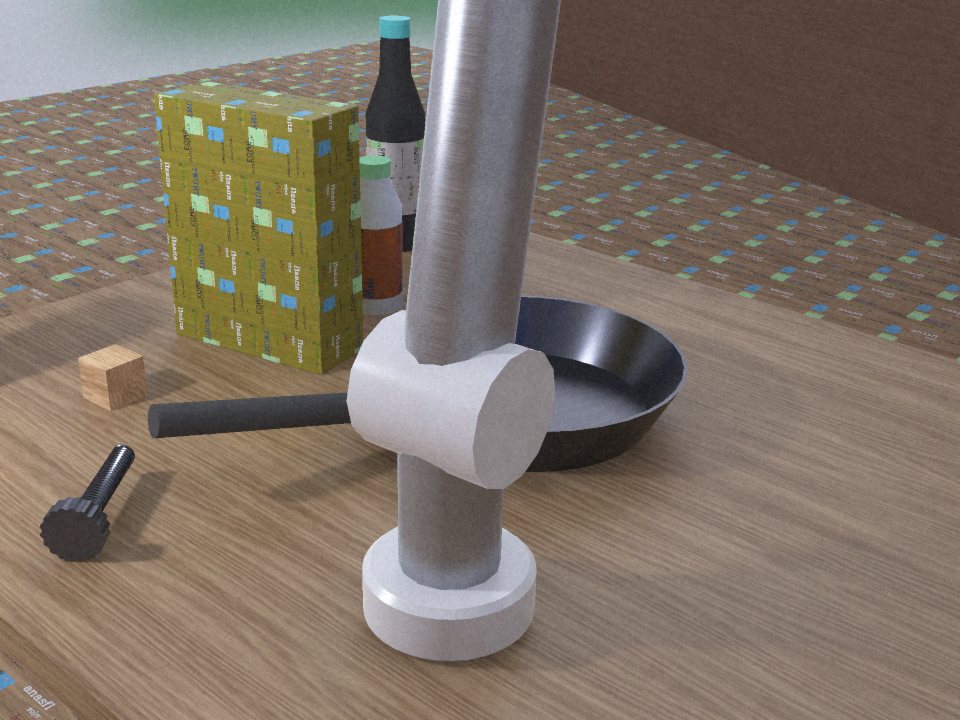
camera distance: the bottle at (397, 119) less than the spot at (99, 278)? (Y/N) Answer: Y
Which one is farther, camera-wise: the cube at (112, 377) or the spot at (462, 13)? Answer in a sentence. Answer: Between the cube at (112, 377) and the spot at (462, 13), the one lying at greater depth is the cube at (112, 377).
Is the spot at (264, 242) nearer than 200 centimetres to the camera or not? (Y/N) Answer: Y
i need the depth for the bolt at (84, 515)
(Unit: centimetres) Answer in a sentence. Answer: Seen from the camera, the bolt at (84, 515) lies at a depth of 68.8 centimetres.
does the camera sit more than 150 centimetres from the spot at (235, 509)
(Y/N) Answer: N
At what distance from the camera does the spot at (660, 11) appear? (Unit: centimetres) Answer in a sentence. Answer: Measured from the camera, the spot at (660, 11) is 517.3 centimetres away.
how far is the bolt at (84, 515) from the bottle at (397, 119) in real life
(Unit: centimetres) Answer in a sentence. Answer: Between the bottle at (397, 119) and the bolt at (84, 515), the distance is 58.6 centimetres.
